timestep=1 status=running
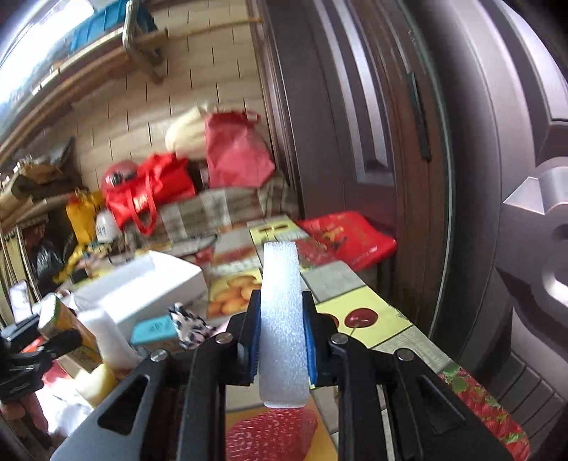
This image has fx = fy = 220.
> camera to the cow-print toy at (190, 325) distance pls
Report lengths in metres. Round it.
0.22
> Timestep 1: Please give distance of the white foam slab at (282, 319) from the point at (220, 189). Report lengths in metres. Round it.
0.76
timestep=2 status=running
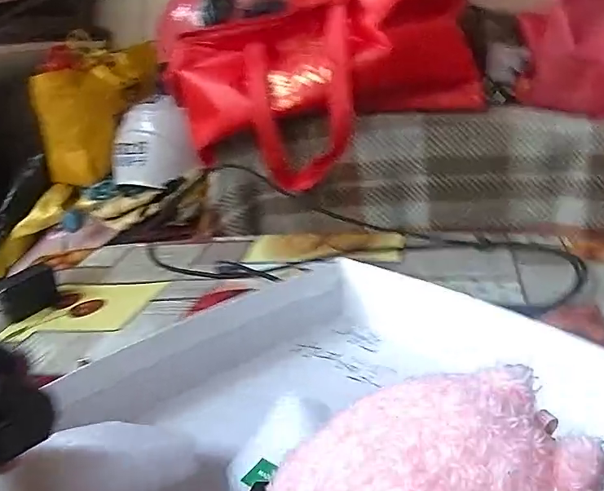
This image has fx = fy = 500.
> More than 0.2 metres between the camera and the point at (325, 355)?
yep
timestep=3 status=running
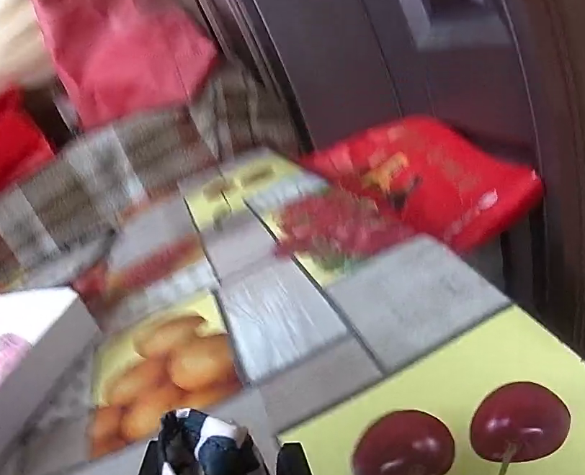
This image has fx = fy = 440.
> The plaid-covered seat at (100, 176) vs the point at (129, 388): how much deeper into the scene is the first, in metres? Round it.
0.44
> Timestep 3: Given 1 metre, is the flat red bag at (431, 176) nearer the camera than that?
yep
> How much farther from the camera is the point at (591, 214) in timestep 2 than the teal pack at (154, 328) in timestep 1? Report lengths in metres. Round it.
0.29
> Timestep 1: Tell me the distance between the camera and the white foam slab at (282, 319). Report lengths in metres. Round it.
0.10
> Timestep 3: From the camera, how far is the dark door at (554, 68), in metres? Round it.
0.24
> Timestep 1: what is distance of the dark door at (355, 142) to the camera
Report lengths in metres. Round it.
0.67
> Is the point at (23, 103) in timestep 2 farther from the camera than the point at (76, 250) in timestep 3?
yep
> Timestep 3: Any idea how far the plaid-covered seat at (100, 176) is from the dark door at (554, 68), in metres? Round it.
0.65
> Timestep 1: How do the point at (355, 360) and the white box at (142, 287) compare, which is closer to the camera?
point at (355, 360)
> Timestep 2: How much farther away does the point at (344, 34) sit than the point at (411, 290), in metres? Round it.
0.27
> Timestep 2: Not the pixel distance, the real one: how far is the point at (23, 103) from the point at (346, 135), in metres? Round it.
0.74
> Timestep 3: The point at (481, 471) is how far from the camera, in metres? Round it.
0.13
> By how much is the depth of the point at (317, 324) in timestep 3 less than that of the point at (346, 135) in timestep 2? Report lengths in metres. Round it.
0.33
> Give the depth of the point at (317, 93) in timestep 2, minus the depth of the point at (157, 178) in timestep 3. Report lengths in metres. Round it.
-0.12
